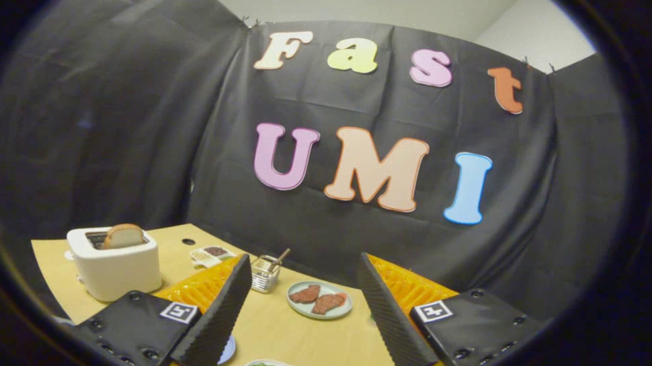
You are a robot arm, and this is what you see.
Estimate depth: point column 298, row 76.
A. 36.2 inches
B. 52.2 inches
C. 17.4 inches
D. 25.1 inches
A.
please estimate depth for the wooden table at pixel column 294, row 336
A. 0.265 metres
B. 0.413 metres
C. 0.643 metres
B.
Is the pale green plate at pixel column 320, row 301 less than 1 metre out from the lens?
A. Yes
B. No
A.
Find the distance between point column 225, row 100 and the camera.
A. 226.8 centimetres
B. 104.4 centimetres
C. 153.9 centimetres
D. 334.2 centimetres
B.
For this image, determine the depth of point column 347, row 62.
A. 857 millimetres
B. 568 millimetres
A.
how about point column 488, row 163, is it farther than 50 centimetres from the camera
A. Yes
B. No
A.
